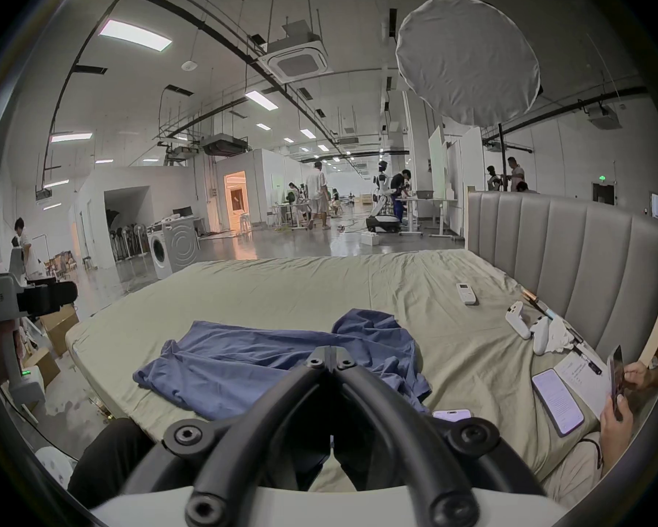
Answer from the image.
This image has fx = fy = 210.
Input: Can you tell how far point <373, 401> is from the camera (mm)? A rough figure will do. Number only.
Output: 65
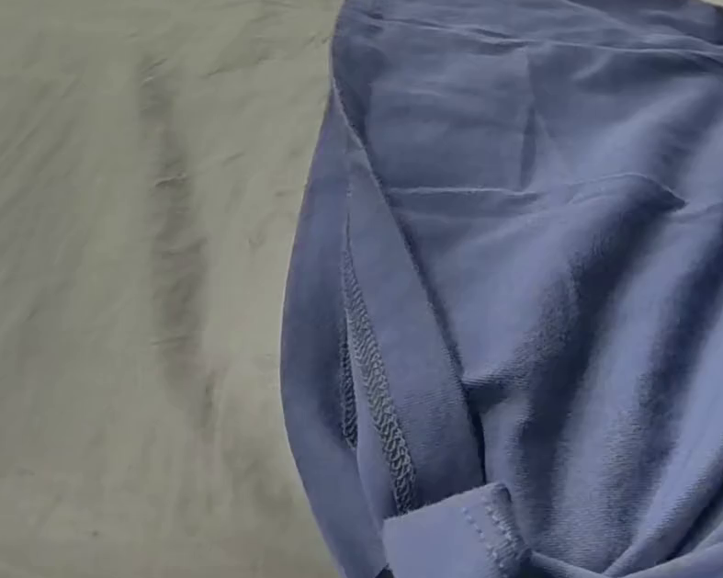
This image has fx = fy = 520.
Input: Can you tell how far point <518, 388> is from the camera (mm)? A rough figure will do. Number only.
Output: 125
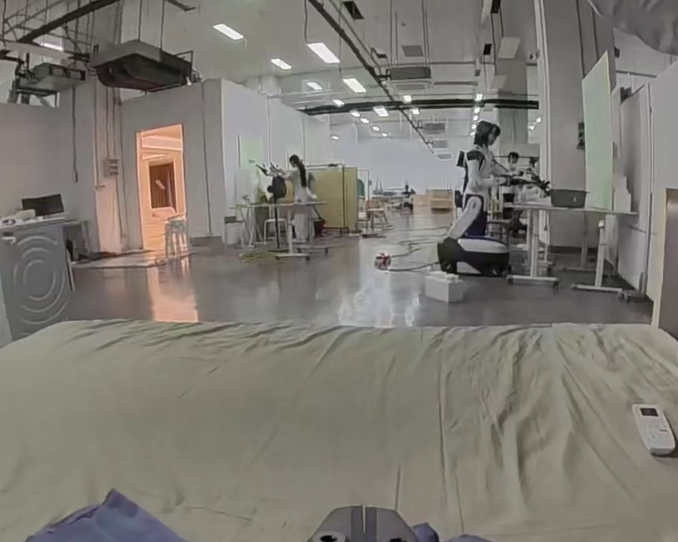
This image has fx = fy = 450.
Input: Can you tell how far point <475, 228> is from the camera (mm)? A rough figure will do. Number only.
Output: 4177
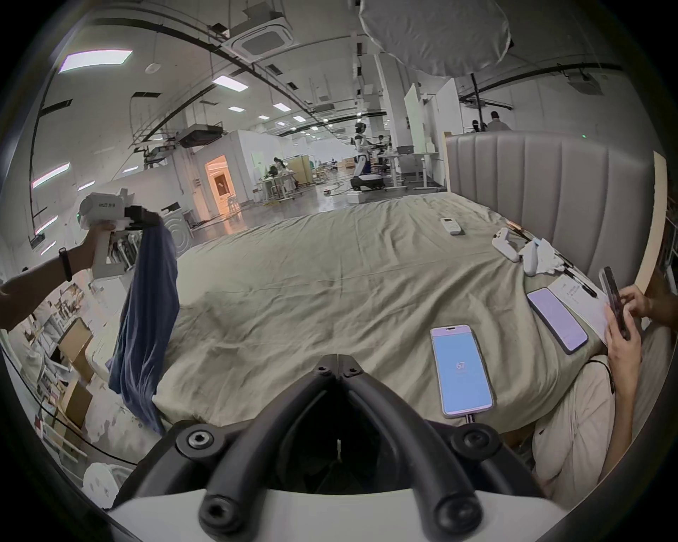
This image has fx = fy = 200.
Input: Can you tell how far point <358, 383> is from the camera (mm)? A rough figure will do. Number only.
Output: 81
